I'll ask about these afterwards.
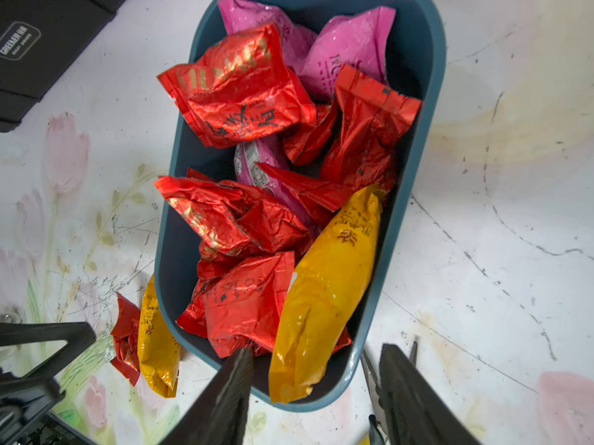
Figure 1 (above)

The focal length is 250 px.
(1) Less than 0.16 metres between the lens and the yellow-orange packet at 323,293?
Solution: Yep
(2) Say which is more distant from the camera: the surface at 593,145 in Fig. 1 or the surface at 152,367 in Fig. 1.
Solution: The surface at 152,367 in Fig. 1 is the more distant one.
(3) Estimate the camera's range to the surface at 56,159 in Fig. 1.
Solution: The depth is 0.381 metres.
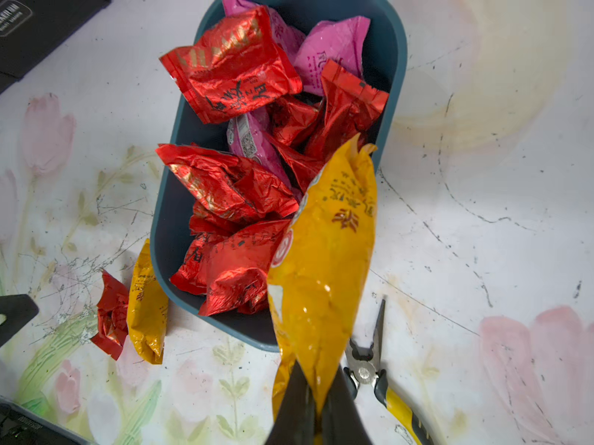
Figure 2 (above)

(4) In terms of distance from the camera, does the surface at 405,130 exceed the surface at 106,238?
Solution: Nope
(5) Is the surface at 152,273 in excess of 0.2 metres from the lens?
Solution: Yep
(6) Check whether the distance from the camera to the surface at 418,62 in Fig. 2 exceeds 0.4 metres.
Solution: Nope
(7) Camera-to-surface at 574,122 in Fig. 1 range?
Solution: I'd estimate 0.143 metres.
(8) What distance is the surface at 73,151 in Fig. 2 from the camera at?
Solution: 0.354 metres, roughly.
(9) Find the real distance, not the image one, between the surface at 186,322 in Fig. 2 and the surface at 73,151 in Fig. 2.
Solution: The distance is about 0.269 metres.
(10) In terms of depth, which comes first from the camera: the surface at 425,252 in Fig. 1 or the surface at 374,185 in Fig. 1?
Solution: The surface at 374,185 in Fig. 1, it seems.
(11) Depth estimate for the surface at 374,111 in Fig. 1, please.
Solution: Looks like 0.144 metres.
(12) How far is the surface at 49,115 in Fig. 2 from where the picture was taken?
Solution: Roughly 0.370 metres.
